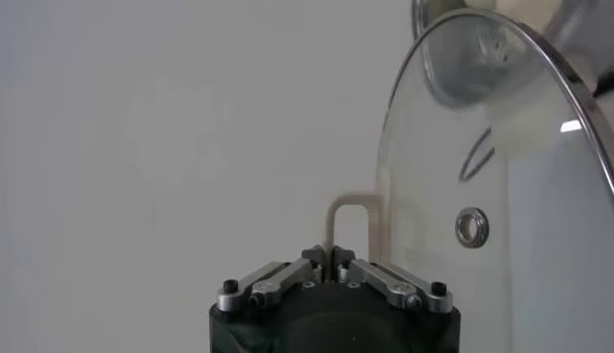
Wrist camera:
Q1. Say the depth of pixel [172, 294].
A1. Roughly 53.3 cm.

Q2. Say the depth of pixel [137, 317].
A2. Roughly 53.1 cm.

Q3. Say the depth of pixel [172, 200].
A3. Roughly 53.7 cm.

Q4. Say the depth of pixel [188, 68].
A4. Roughly 54.0 cm.

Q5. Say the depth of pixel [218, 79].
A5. Roughly 54.1 cm.

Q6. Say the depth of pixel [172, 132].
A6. Roughly 53.9 cm.

